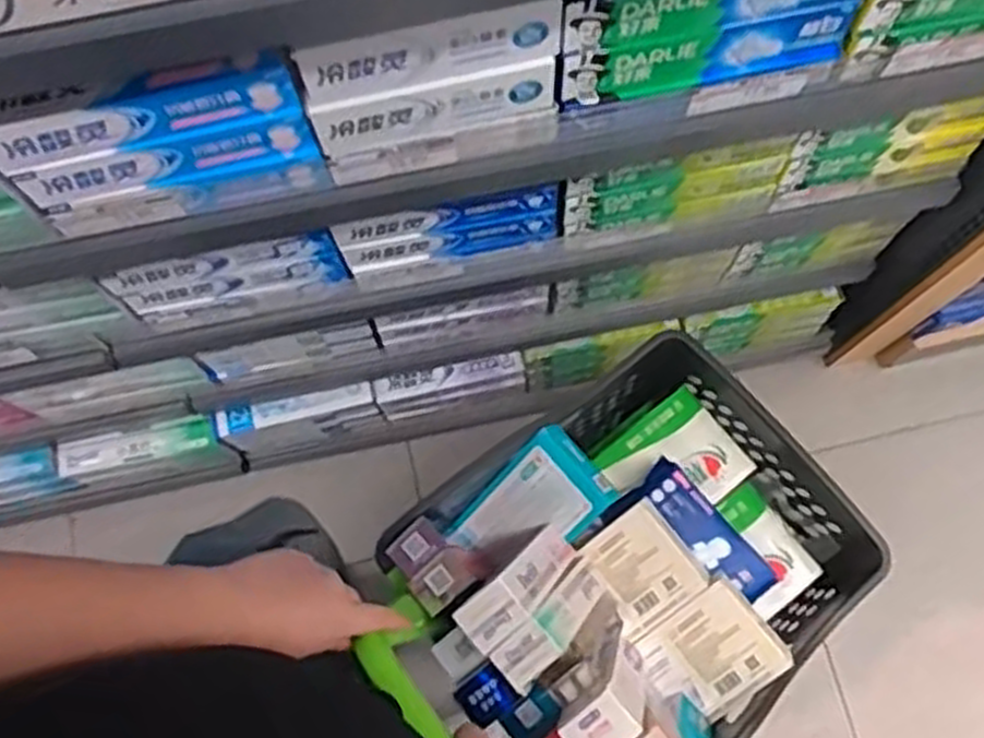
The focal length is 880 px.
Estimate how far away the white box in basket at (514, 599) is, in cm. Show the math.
Endpoints: (457, 626), (558, 531)
Physical size ≈ 13.3 cm
Size in the image = sqrt((558 - 457)^2 + (626 - 531)^2) = 139 px
Depth = focal length * physical size / size in the image = 880 * 13.3 / 139 = 84.2 cm
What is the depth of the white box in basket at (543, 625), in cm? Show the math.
Endpoints: (598, 572), (503, 675)
Physical size ≈ 13.3 cm
Size in the image = sqrt((598 - 503)^2 + (675 - 572)^2) = 140 px
Depth = focal length * physical size / size in the image = 880 * 13.3 / 140 = 83.6 cm
